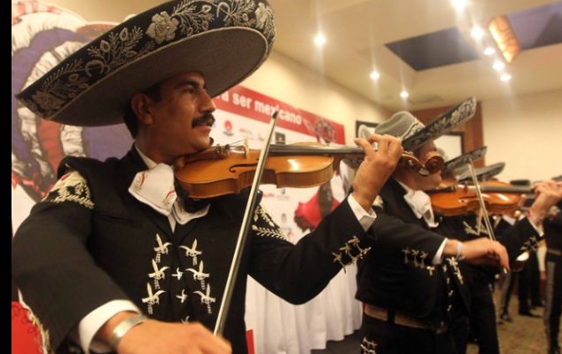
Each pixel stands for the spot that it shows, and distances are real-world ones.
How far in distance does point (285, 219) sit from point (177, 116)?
2.67m

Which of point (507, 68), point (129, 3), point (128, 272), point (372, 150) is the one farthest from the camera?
point (507, 68)

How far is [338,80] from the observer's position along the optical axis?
5.81m

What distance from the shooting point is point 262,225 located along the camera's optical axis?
1.27 m

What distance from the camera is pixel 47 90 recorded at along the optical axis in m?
1.13

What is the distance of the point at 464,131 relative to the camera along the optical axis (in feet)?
25.7

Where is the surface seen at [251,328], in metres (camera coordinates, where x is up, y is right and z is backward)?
(-1.16, -0.23, -3.25)

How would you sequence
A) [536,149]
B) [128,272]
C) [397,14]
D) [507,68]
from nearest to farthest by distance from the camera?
1. [128,272]
2. [397,14]
3. [507,68]
4. [536,149]

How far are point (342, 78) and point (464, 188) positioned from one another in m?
3.47

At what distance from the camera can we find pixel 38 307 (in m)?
0.76

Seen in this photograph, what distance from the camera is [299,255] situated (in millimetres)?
1132

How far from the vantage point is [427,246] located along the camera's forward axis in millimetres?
1756

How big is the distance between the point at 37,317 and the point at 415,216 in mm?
1687

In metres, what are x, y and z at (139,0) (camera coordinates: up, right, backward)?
(1.26, -1.01, -3.15)

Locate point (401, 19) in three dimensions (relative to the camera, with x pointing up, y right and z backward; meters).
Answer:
(1.55, 1.20, -4.23)

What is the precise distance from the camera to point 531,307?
624 centimetres

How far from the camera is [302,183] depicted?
1280mm

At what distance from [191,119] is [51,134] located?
1.44 m

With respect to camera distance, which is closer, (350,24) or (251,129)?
(251,129)

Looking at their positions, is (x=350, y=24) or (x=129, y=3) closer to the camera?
(x=129, y=3)

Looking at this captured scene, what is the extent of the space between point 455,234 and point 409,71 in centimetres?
438

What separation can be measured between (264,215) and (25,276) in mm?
672

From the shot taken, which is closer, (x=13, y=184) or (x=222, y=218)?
(x=222, y=218)
